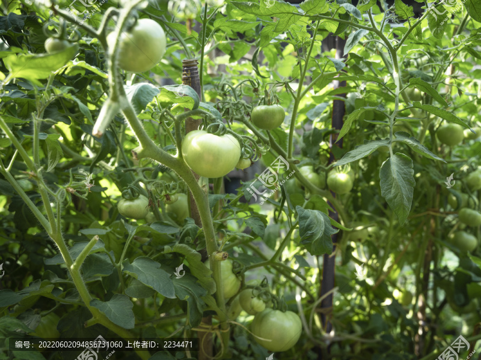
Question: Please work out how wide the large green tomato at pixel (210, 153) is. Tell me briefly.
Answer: 7.3 cm wide.

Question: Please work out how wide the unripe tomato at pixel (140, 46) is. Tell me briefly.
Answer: 5.9 cm wide.

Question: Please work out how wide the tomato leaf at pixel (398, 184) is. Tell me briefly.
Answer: 4.8 cm wide.

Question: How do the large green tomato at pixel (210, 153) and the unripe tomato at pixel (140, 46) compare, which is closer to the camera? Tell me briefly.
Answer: The unripe tomato.

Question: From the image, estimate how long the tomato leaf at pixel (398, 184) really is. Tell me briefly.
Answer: Approximately 10.0 cm.

